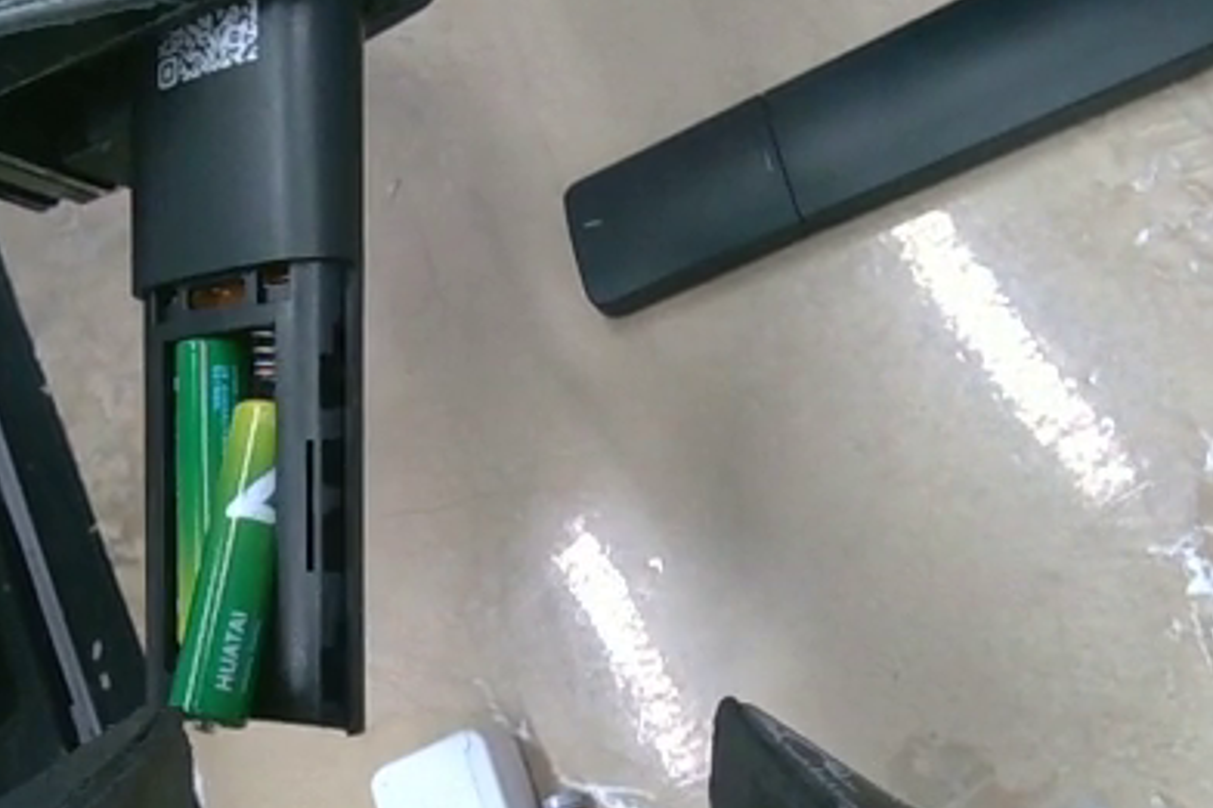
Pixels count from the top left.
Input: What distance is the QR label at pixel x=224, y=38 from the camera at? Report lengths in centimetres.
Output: 16.0 centimetres.
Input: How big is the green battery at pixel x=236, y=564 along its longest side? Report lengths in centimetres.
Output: 4.2 centimetres.
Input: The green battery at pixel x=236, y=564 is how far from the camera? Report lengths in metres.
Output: 0.157 metres.
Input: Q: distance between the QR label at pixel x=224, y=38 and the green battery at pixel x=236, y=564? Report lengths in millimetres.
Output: 70 millimetres.
